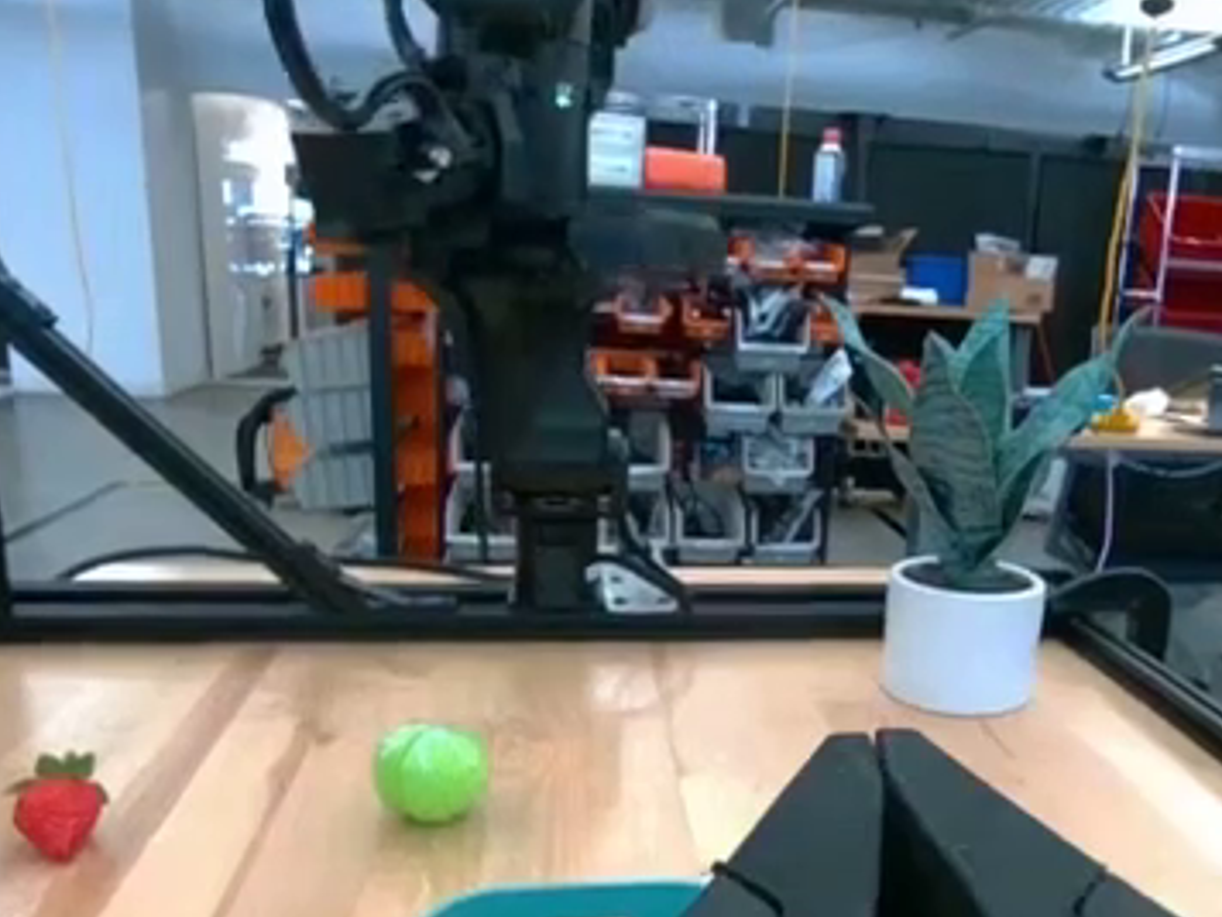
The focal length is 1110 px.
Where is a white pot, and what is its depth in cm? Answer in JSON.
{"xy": [966, 616], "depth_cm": 64.8}
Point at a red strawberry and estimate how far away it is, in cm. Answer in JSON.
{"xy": [63, 805], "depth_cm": 46.0}
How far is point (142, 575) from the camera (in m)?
0.78
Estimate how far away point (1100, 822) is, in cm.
54.0
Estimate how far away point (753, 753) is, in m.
0.60
